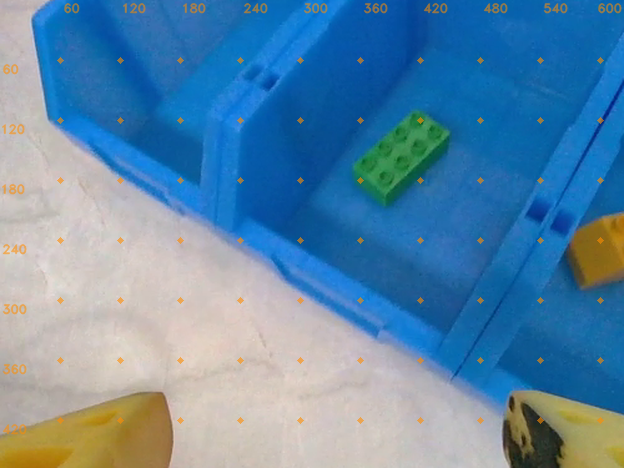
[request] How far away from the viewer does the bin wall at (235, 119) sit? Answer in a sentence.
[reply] In this image, the depth of the bin wall at (235, 119) is roughly 9.5 inches.
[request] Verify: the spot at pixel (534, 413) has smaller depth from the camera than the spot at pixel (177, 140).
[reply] yep
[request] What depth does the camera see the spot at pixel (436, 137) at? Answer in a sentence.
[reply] The estimated depth of the spot at pixel (436, 137) from the camera is 12.8 inches.
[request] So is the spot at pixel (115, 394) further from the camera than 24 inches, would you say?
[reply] nope
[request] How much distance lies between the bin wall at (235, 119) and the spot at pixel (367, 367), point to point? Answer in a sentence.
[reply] The bin wall at (235, 119) and the spot at pixel (367, 367) sit about 6.4 inches from each other.
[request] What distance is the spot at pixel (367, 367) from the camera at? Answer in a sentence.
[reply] Along the camera's viewing axis, the spot at pixel (367, 367) is 11.5 inches out.
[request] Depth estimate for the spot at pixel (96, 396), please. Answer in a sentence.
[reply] The spot at pixel (96, 396) has a depth from the camera of 12.1 inches.
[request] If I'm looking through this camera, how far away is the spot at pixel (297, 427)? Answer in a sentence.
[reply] The picture puts the spot at pixel (297, 427) at a depth of 11.2 inches.
